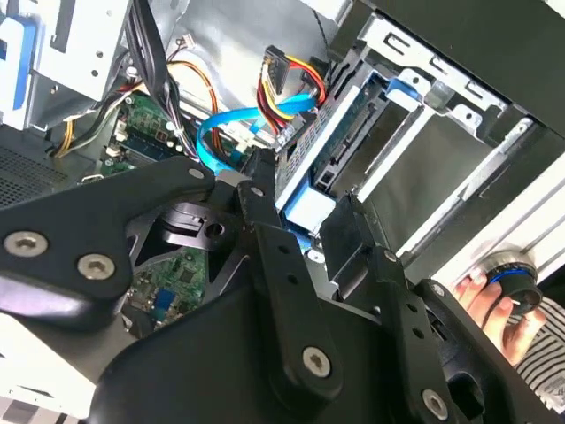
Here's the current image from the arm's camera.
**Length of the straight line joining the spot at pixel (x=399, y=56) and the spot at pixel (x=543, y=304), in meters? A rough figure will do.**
0.74 meters

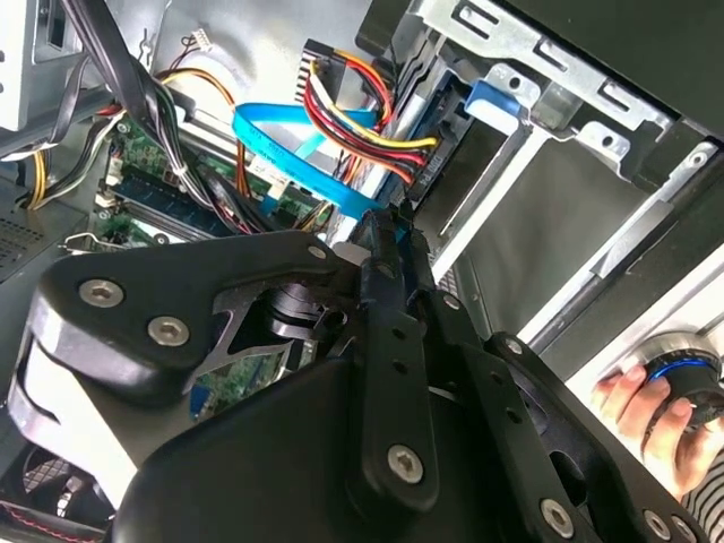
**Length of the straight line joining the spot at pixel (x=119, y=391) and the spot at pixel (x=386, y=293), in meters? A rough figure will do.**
0.06 meters

